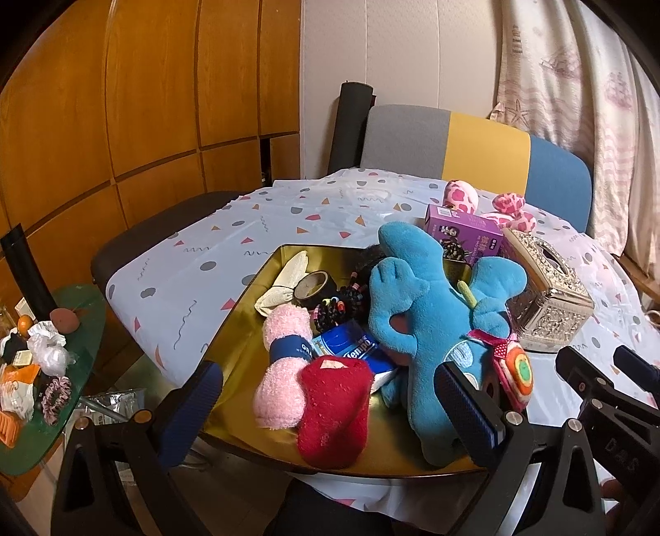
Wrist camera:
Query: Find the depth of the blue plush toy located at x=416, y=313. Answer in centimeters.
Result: 19.2cm.
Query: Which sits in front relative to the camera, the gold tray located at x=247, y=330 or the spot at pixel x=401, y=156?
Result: The gold tray located at x=247, y=330.
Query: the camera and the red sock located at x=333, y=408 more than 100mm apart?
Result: Yep.
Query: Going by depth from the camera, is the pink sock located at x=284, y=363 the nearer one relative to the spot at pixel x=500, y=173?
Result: Yep.
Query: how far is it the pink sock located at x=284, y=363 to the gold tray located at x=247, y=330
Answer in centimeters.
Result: 9.5cm.
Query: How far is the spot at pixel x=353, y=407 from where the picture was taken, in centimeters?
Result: 16.4cm.
